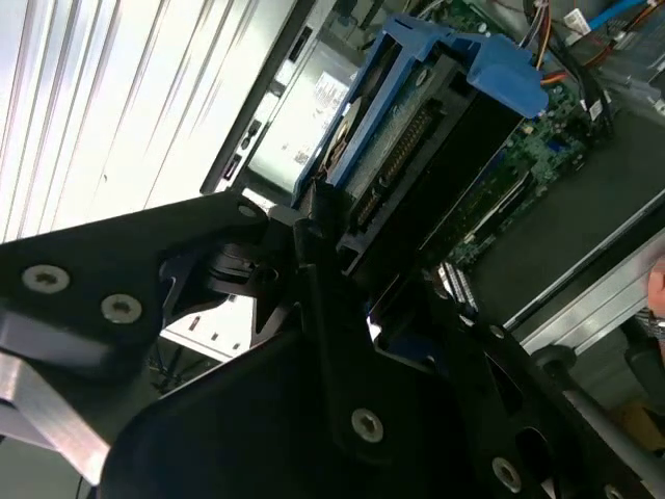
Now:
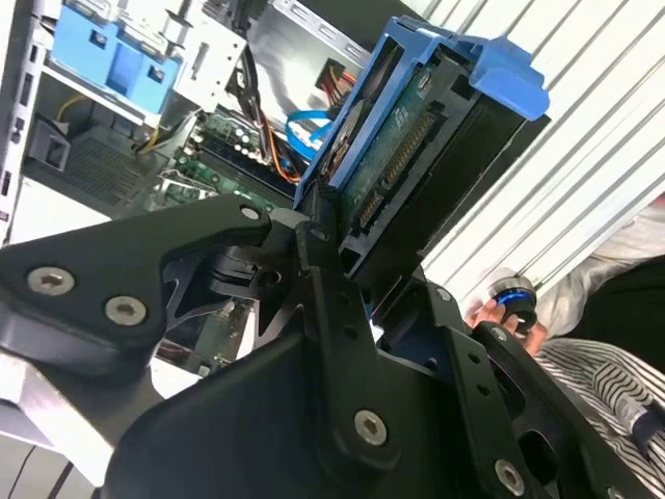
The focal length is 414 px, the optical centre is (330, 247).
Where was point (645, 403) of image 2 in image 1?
out of view
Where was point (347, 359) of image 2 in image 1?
on the gripper
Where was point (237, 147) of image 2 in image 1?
hidden
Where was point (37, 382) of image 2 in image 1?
on the gripper
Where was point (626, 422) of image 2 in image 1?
out of view
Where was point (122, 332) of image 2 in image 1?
on the gripper
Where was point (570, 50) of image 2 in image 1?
out of view
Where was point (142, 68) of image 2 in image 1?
out of view
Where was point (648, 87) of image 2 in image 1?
out of view
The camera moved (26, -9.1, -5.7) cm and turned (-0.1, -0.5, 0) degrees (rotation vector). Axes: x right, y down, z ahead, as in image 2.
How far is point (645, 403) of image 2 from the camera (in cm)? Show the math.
Same point in image 1: out of view, so can't triangulate
Depth by eye ≈ 74.0 cm
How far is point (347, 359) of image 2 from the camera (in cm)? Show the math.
Same point in image 1: it moves with the camera, so can't triangulate
Depth by eye ≈ 7.4 cm
